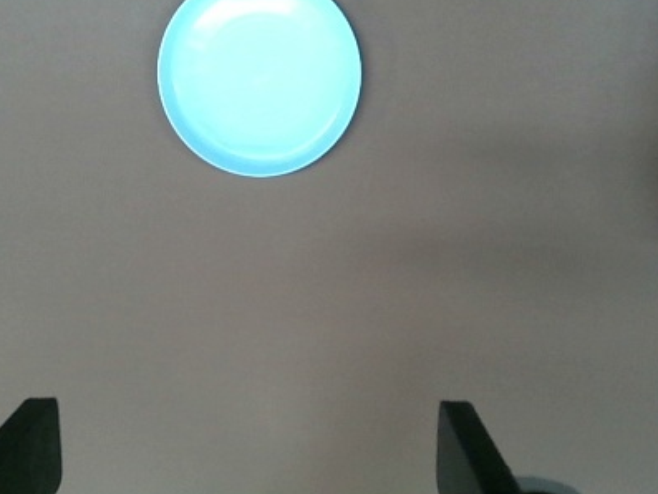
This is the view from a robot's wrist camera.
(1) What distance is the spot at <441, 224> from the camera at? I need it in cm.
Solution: 61.7 cm or so.
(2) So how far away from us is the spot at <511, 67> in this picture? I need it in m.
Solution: That's 0.572 m.
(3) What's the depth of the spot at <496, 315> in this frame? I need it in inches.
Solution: Its depth is about 25.4 in.
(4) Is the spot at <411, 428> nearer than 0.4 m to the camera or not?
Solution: no
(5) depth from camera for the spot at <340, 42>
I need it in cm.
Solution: Around 56.0 cm.
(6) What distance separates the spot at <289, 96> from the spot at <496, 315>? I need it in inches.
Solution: Around 11.5 in, point to point.
